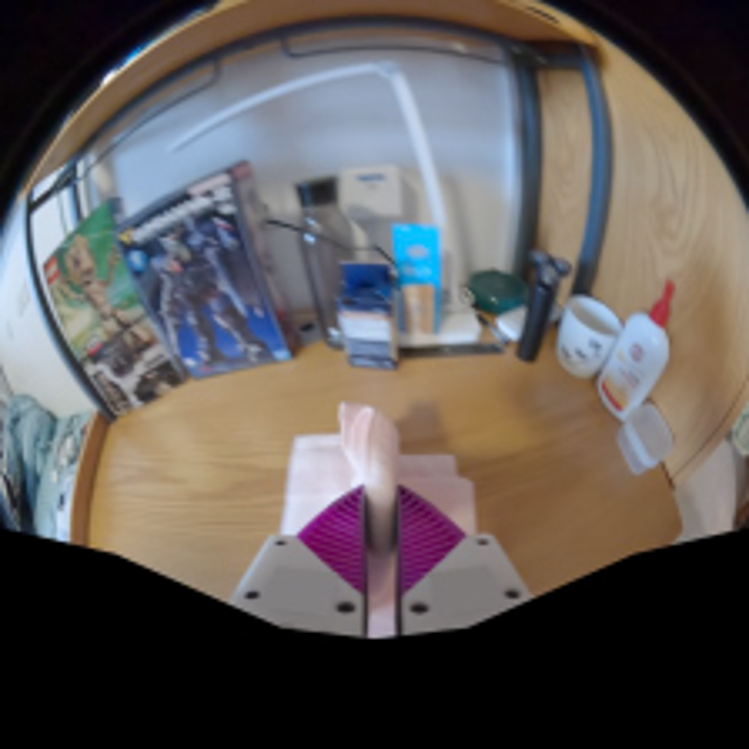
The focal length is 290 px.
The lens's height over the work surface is 30 cm.
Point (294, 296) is 3 cm above the work surface.
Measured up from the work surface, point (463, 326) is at 2 cm.
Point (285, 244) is 14 cm above the work surface.
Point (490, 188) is 20 cm above the work surface.
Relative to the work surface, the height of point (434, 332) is 3 cm.
